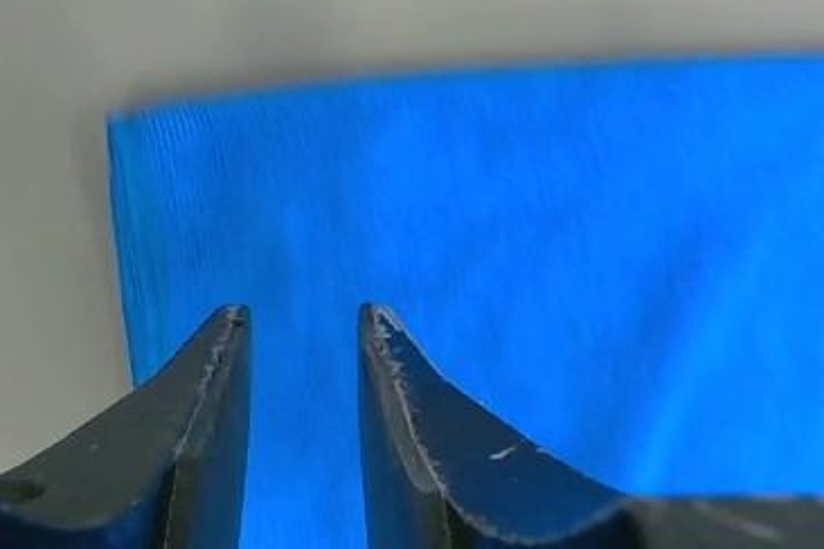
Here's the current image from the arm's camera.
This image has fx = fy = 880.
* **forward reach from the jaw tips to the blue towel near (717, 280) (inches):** 1.3
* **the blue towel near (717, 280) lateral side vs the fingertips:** right
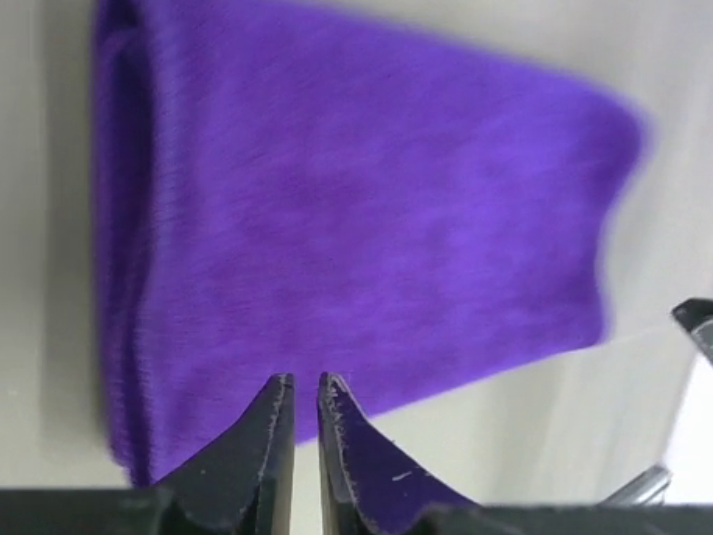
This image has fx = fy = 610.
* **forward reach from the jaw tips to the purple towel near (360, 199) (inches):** 3.1
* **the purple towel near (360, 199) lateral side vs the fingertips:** right
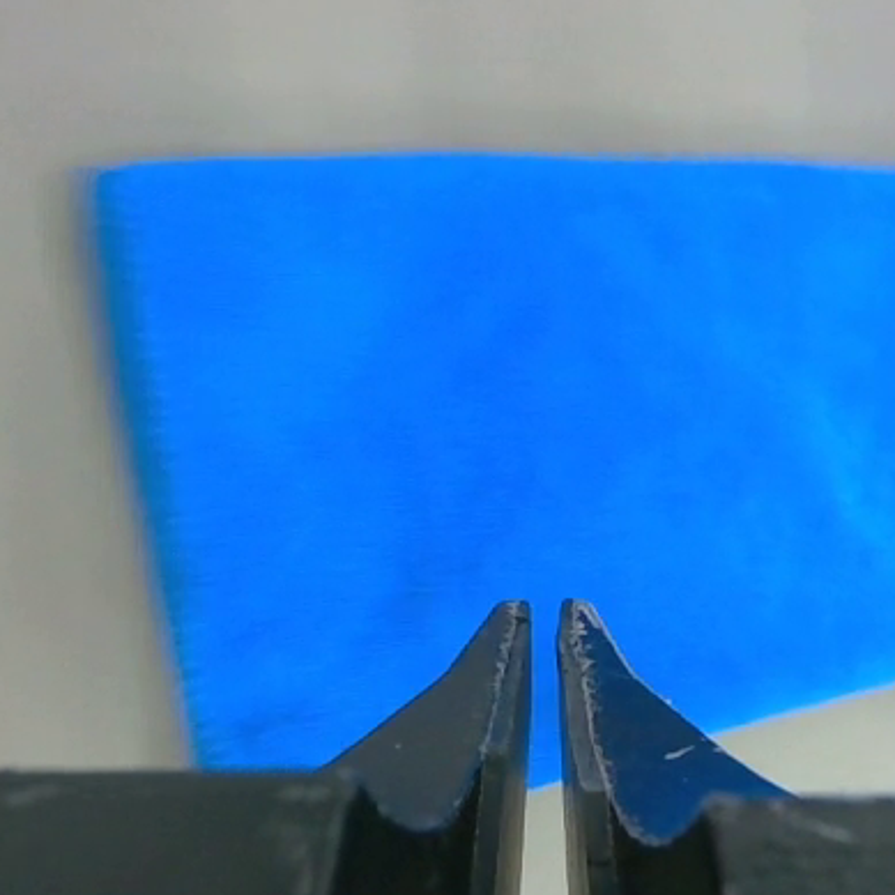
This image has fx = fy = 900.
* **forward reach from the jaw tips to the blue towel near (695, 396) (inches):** 4.7
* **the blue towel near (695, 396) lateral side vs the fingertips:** right
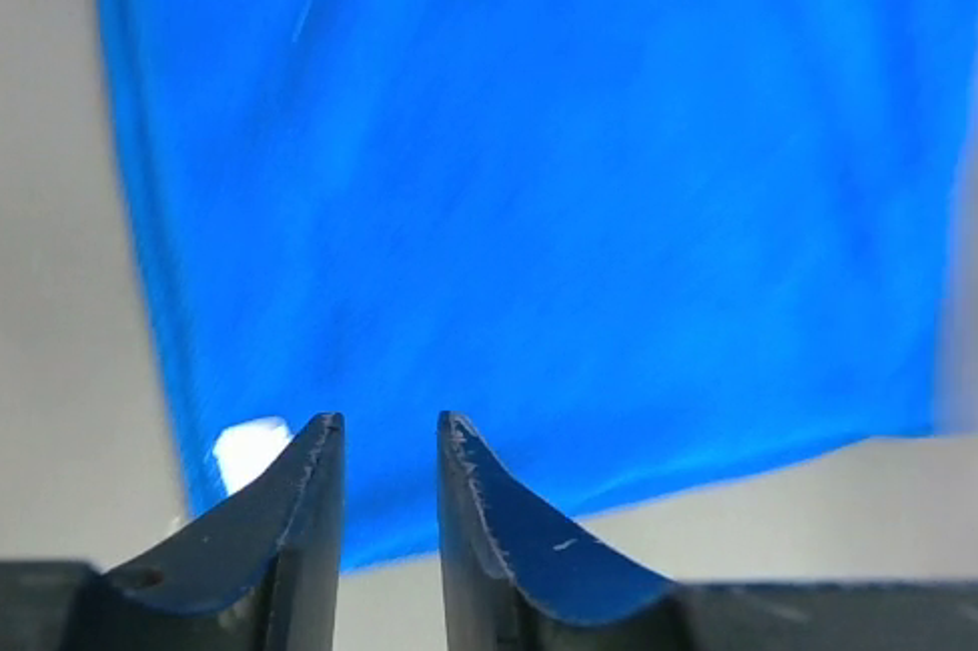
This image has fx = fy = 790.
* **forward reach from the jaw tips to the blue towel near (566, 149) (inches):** 4.6
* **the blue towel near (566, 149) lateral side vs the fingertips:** right
